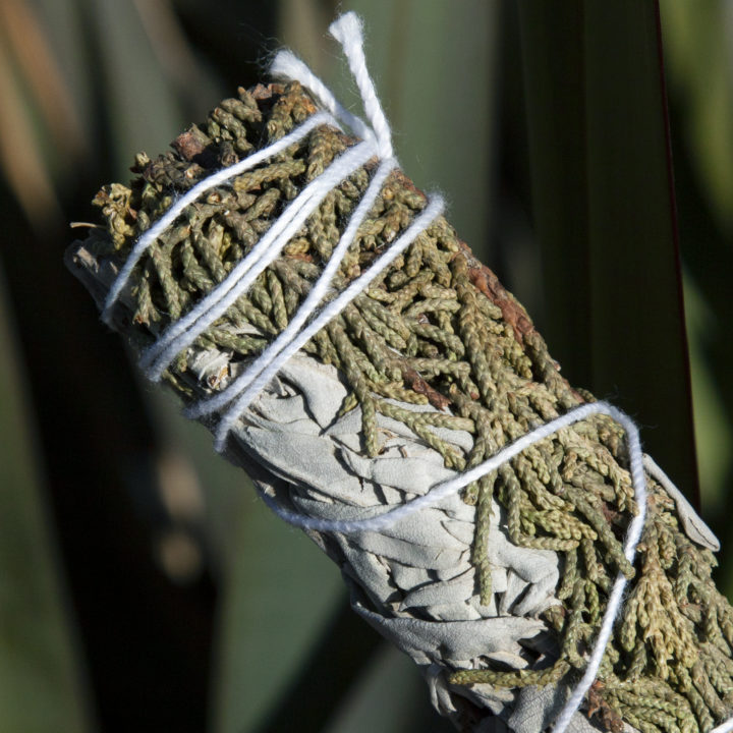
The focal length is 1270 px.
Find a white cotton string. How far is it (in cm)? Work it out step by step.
Position in the image: (306, 304)
Edge pixels: (199, 416), (396, 162)
Apparent span = √((396 - 199)² + (416 - 162)²) = 321 px
True span ≈ 3.6 cm
Depth = focal length × true span / apparent span = 1270 × 3.6 / 321 = 14.2 cm
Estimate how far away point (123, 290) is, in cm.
15.2
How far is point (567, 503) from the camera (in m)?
0.145
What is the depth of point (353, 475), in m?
0.144
